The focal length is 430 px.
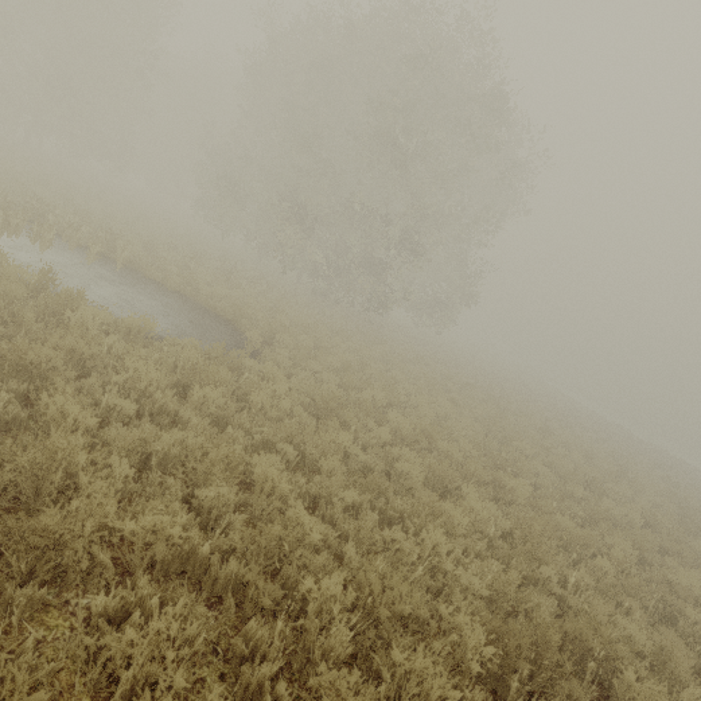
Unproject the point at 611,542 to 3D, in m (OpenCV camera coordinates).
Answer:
(5.28, 3.89, 8.90)

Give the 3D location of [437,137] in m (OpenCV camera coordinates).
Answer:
(4.50, -11.00, 22.14)

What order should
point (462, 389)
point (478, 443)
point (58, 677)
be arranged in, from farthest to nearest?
1. point (462, 389)
2. point (478, 443)
3. point (58, 677)

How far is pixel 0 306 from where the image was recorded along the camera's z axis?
6.49 metres

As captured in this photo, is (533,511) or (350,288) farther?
(350,288)

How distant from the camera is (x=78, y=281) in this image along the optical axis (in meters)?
10.5

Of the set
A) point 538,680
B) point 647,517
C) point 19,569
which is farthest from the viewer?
point 647,517

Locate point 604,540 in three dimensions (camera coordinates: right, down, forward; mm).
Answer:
(5168, 3852, 8948)

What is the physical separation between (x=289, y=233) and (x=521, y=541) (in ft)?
57.9

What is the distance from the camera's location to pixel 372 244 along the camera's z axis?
25.7 meters

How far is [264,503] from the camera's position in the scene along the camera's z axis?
17.6 feet

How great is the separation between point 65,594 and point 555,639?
181 inches

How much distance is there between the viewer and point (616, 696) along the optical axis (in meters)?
5.15

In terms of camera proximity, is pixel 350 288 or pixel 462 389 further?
pixel 350 288

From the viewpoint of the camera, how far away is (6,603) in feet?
9.78

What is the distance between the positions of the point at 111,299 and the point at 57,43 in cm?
3056

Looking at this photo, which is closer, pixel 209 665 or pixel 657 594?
pixel 209 665

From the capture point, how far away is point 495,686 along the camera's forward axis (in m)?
4.50

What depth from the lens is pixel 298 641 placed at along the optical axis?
3928 mm

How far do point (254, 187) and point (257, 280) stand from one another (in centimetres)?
761

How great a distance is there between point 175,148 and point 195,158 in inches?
187
